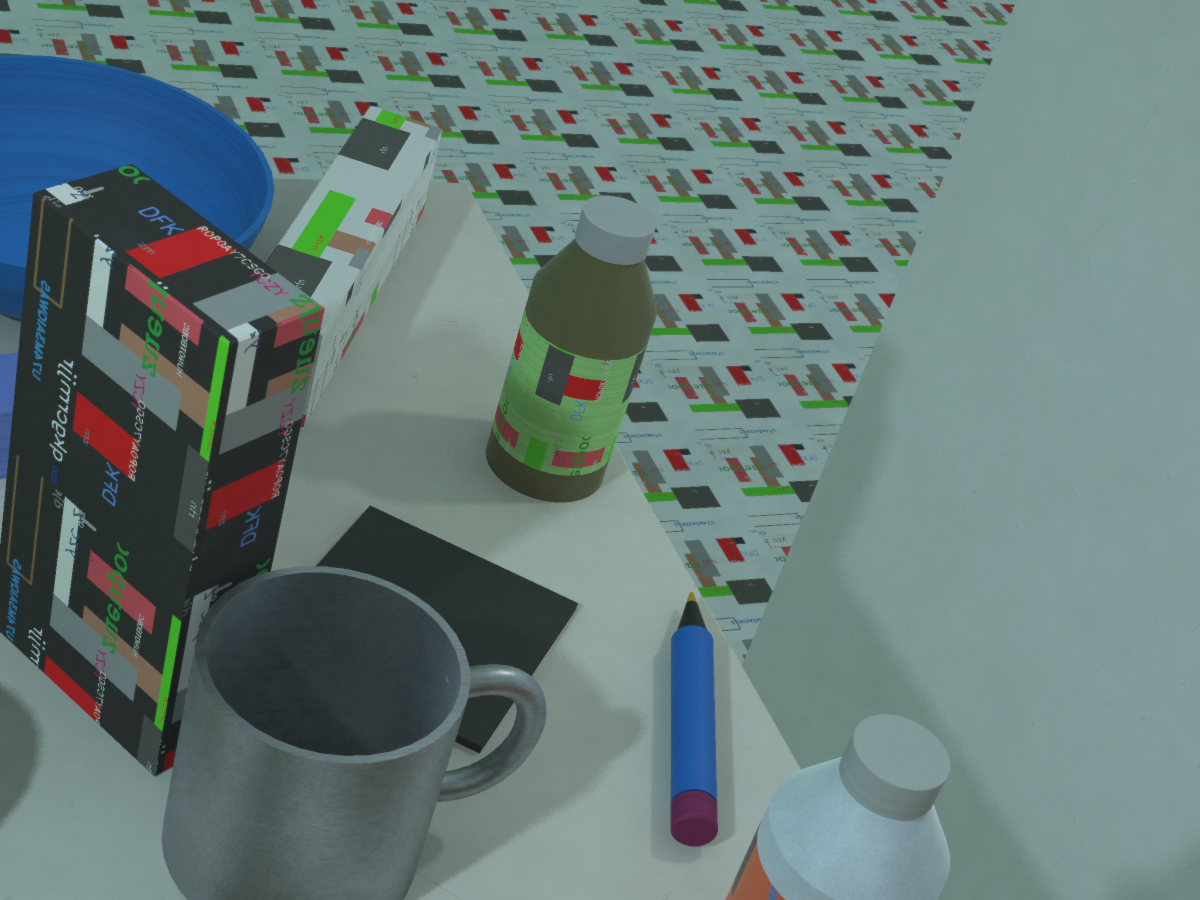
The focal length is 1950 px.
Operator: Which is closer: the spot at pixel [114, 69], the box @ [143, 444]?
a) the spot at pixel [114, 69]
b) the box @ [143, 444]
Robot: b
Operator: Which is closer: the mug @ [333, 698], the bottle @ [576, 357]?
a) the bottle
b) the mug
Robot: b
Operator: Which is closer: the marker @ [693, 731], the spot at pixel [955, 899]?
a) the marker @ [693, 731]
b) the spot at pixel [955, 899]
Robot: a
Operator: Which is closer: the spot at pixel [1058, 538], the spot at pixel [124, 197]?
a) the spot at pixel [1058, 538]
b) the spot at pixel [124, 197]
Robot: b
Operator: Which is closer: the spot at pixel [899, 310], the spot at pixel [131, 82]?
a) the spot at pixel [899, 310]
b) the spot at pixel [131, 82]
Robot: b
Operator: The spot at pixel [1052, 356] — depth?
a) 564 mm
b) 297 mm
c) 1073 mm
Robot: c
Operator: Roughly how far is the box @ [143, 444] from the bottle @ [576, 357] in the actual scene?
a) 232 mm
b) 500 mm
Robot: a
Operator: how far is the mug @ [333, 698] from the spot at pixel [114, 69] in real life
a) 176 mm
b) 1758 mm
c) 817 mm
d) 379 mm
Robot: d
